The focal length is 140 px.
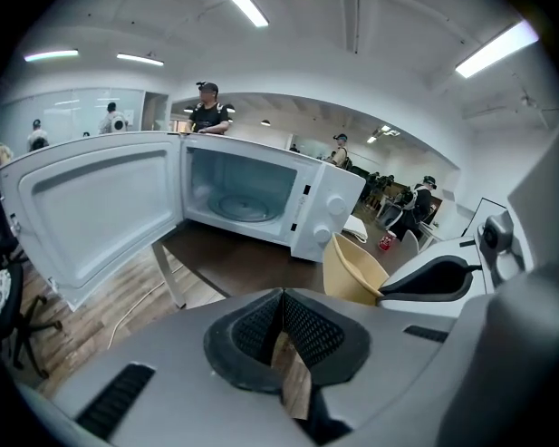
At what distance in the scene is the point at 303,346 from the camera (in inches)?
2.77

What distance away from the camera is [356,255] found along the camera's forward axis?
0.25 m

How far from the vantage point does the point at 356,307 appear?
0.203ft

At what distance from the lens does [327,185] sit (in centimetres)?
25.8

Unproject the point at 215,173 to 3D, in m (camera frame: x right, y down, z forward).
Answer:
(-0.254, -0.197, 0.494)

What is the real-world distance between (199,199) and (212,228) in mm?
112

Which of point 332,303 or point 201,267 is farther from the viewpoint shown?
point 201,267

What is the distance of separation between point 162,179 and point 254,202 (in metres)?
0.31

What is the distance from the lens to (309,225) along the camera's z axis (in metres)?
0.30

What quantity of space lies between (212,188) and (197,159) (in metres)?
0.16

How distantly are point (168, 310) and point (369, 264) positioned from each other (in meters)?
1.12

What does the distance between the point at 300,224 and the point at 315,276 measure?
14.1cm

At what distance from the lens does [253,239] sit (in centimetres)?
39.4

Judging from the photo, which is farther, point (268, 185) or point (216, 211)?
point (268, 185)

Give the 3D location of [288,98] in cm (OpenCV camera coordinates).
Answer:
(17.9, -257.5, 221.8)

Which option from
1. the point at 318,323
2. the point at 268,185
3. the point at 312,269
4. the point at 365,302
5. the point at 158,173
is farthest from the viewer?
the point at 268,185

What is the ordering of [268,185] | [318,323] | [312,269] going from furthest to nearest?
[268,185]
[312,269]
[318,323]

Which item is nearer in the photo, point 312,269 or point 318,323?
point 318,323

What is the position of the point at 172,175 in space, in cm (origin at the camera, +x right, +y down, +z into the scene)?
(-25.7, -11.5, 27.0)

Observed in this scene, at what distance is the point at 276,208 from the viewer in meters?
0.51

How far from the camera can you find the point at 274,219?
426 millimetres

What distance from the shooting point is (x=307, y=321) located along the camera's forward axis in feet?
0.23

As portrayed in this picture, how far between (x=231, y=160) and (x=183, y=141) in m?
0.24
